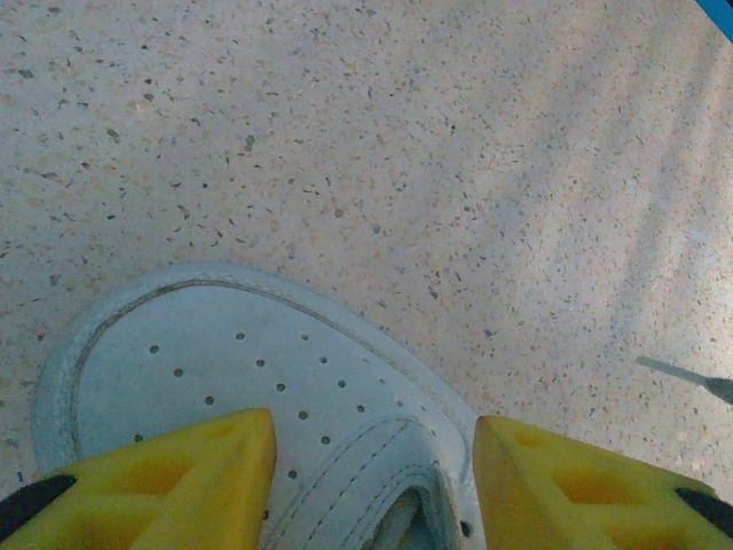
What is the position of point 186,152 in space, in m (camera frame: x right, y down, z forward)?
(-0.066, -0.044, 0.162)

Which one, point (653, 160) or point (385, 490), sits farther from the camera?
point (653, 160)

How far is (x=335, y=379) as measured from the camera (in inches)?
4.11

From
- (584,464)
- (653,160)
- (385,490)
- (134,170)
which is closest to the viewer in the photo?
(584,464)

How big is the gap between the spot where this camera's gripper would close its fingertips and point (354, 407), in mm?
10

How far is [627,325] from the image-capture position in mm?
238

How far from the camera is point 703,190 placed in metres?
0.31

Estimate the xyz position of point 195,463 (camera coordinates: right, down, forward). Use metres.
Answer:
(-0.027, 0.030, 0.070)

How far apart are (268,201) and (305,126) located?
0.04 metres

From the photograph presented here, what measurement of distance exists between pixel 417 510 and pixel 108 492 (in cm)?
6.2

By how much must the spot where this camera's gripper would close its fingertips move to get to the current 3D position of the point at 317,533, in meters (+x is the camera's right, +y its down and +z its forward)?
(-0.011, 0.016, -0.008)

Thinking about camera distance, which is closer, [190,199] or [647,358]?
[190,199]

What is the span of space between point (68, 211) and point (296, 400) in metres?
0.10

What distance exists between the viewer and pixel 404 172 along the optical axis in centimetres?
20.2

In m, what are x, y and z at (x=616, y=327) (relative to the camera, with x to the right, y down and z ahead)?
(0.133, 0.028, 0.235)

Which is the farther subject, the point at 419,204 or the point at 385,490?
the point at 419,204

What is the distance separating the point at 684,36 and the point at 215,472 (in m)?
0.46

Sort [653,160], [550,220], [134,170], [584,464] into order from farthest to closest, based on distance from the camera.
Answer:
[653,160] > [550,220] > [134,170] > [584,464]

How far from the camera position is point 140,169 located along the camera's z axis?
6.07 inches

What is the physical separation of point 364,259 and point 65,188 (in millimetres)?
107

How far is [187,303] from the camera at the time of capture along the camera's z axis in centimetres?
10.3

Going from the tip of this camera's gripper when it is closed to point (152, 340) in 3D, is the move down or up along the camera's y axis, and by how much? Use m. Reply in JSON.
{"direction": "up", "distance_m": 0.020}

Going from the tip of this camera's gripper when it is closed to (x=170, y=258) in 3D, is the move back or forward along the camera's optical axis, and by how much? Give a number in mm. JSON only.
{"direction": "forward", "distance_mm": 58}

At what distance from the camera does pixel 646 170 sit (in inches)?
11.16

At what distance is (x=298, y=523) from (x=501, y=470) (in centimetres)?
4.1

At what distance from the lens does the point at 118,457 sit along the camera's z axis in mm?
70

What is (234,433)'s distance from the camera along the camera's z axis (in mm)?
79
